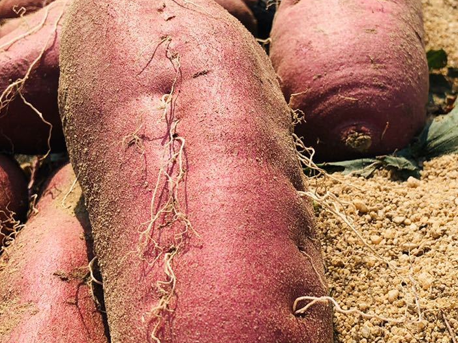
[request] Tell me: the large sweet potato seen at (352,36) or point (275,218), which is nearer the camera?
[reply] Going with point (275,218).
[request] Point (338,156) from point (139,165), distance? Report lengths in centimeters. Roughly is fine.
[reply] It comes to 10cm.
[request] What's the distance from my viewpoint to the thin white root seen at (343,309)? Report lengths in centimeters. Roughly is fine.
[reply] 30cm from the camera.
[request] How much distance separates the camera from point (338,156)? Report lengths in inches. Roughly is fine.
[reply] Approximately 15in.
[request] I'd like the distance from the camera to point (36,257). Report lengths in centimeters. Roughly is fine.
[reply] Around 33cm.
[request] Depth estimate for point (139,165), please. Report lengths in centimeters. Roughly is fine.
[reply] Point (139,165) sits about 30cm away.
